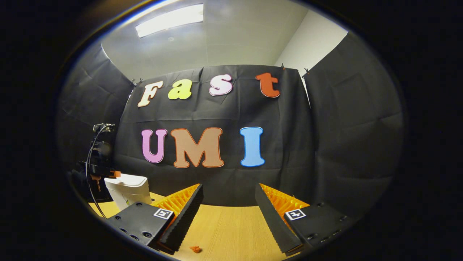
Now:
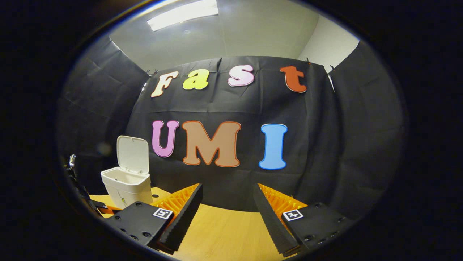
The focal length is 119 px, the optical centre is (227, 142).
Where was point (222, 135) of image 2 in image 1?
[206, 140]
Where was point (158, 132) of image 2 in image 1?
[147, 140]
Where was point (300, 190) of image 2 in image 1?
[281, 183]
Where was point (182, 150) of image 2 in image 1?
[171, 155]
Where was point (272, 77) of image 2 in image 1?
[249, 85]
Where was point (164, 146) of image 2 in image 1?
[154, 153]
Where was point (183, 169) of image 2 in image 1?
[174, 172]
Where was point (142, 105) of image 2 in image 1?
[129, 115]
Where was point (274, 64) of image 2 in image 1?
[251, 72]
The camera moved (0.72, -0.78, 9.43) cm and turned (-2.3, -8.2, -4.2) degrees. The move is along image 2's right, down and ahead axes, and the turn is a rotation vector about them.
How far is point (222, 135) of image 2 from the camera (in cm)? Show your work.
Same point in image 1: (206, 140)
Lens distortion: small
Corrected for the turn = (206, 140) rotated by (2.3, 8.2, 4.2) degrees = (224, 134)
Shift in x = 224 - 222 = 2 px, too small to triangulate
Estimated depth ~ 63.8 cm
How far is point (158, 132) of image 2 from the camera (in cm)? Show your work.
Same point in image 1: (147, 140)
Lens distortion: too large to triangulate
Estimated depth ~ 74.7 cm
